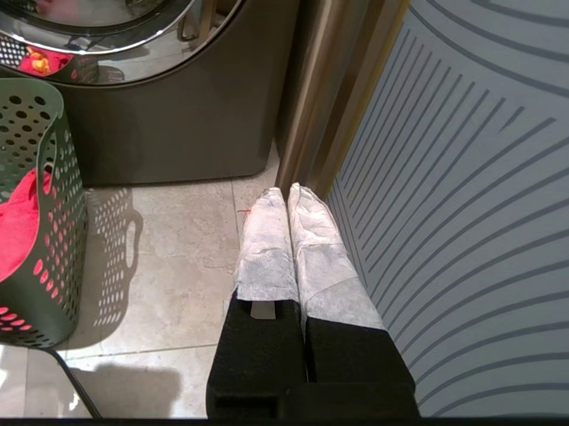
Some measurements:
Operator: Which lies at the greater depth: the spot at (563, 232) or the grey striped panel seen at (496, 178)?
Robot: The grey striped panel seen at (496, 178)
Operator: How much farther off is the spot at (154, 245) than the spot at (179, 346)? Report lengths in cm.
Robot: 11.0 cm
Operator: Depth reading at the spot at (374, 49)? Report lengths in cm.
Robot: 29.3 cm
